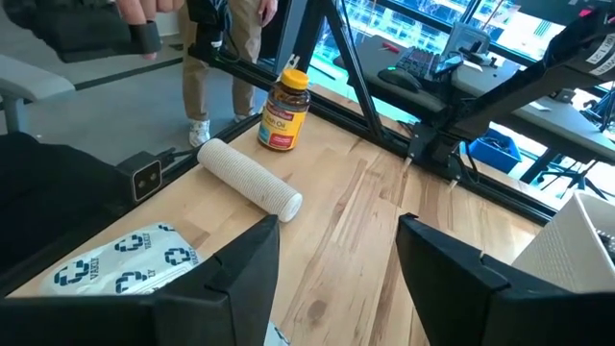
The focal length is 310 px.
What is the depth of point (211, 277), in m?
0.06
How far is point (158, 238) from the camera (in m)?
0.31
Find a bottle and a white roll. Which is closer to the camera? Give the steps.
Bottle: pixel (284, 111), depth: about 51.6 cm
White roll: pixel (232, 166), depth: about 43.5 cm
Compare the depths: 43.5 < 51.6
Closer: white roll
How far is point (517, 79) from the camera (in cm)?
47.6
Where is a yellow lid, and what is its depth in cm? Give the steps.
Location: (295, 80)
Edge pixels: (281, 75), (308, 82)
Span in pixels = sqrt((308 - 281)^2 + (82 - 75)^2) = 28 px
Physical span: about 4.5 cm
Depth = focal length * physical span / span in pixels = 310 * 4.5 / 28 = 49.8 cm
